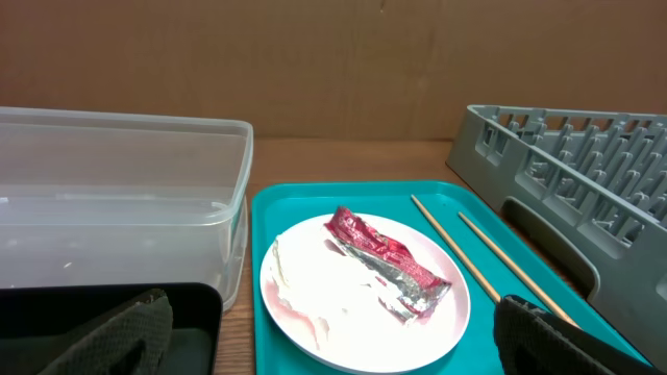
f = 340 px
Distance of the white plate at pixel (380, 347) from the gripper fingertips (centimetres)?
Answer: About 19.4 cm
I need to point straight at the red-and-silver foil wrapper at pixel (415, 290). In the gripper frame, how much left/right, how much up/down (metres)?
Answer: Right by 0.069 m, down by 0.132 m
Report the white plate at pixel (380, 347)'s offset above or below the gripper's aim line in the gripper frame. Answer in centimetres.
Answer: Down by 15.5 cm
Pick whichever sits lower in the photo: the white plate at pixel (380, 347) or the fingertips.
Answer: The white plate at pixel (380, 347)
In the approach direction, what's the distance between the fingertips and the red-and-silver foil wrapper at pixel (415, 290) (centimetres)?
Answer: About 15.0 cm
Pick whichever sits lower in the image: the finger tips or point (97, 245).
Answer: The finger tips
